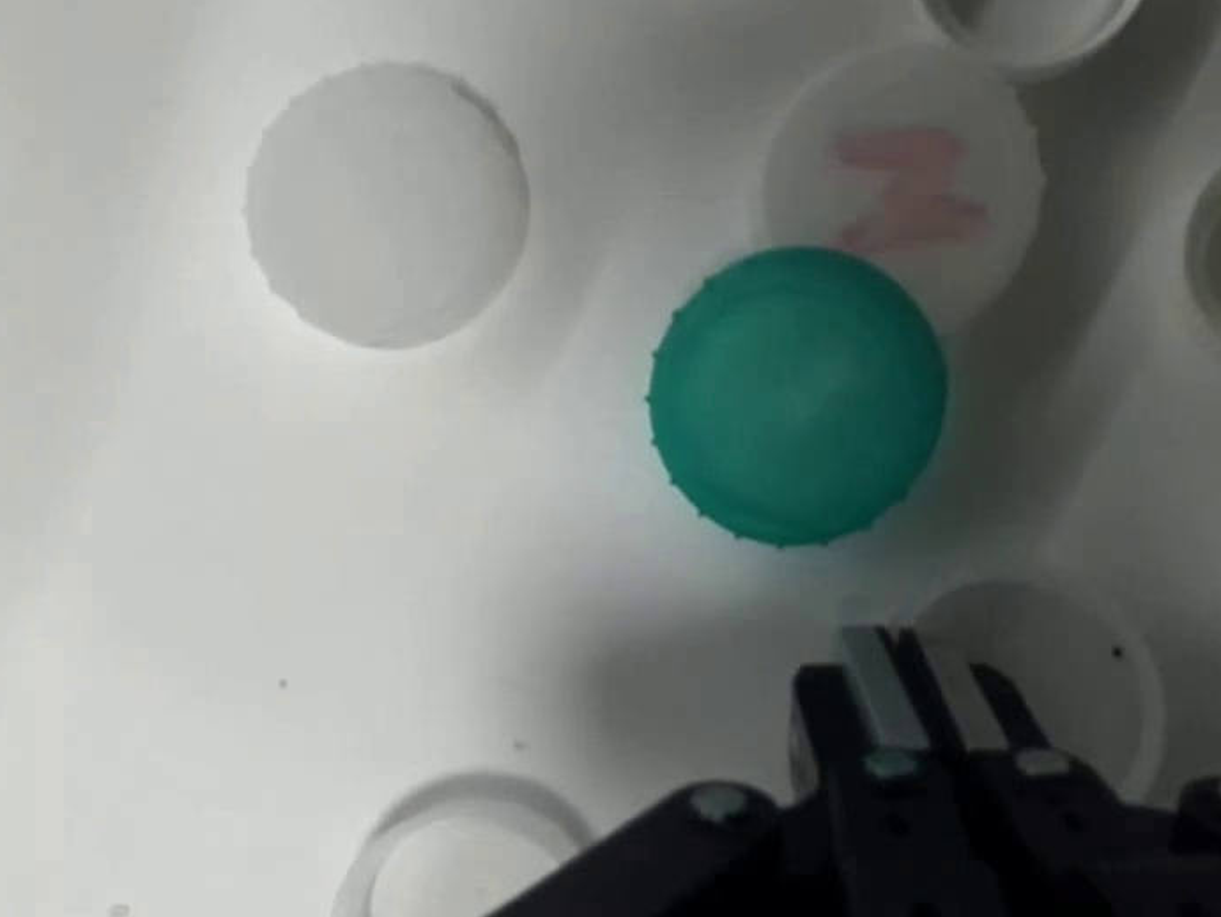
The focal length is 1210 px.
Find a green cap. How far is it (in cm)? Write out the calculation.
Position in the image: (800, 358)
Opposite edges: (692, 502), (903, 290)
Size in the image = √((903 − 692)² + (502 − 290)²) = 299 px
Actual size ≈ 3.9 cm
Distance from the camera = focal length × actual size ÷ size in the image = 1210 × 3.9 ÷ 299 = 15.8 cm
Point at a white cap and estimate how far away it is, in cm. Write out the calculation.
Position in the image: (903, 163)
Opposite edges: (790, 109), (1033, 234)
Size in the image = √((1033 − 790)² + (234 − 109)²) = 273 px
Actual size ≈ 3.8 cm
Distance from the camera = focal length × actual size ÷ size in the image = 1210 × 3.8 ÷ 273 = 16.8 cm
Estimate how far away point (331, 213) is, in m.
0.174
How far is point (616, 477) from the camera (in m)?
0.179
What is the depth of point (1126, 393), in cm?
17.0
